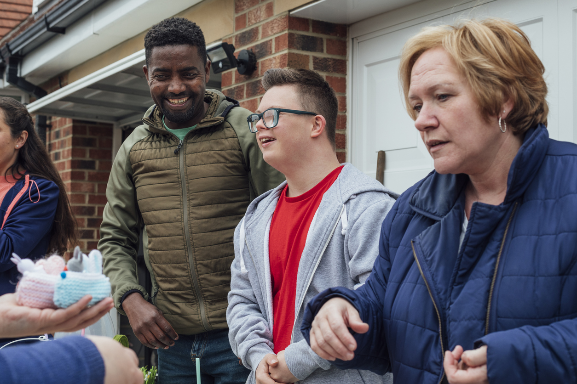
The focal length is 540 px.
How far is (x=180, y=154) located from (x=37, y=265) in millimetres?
1291

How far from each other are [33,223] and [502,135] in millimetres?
1878

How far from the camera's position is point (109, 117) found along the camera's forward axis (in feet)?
18.9

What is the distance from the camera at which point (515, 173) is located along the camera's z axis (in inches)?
49.6

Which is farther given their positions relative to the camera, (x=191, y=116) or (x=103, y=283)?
(x=191, y=116)

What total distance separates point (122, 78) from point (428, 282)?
11.5 ft

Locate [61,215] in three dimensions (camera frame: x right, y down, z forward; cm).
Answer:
(-106, 11, 253)

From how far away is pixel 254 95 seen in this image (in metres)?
3.33

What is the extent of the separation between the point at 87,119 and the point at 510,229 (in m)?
5.15

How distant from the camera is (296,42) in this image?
314 cm

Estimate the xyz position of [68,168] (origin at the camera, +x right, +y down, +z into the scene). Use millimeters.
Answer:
(-2303, -244, 5691)

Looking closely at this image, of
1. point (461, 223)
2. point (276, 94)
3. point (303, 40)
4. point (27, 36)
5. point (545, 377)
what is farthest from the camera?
point (27, 36)

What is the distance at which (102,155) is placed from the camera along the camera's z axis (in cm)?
583

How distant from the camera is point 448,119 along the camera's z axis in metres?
1.37

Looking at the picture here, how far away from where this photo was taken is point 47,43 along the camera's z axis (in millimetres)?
5578

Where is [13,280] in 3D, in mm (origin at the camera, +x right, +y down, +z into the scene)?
(-1162, 374, 2291)

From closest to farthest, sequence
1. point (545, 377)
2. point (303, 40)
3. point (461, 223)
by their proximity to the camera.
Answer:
point (545, 377)
point (461, 223)
point (303, 40)

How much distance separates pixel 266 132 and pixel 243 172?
398 mm

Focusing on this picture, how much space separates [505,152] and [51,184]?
1.96 metres

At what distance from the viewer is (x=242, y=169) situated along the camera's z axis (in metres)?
2.37

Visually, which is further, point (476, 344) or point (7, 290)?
point (7, 290)

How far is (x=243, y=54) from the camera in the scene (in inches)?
131

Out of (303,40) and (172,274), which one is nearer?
(172,274)
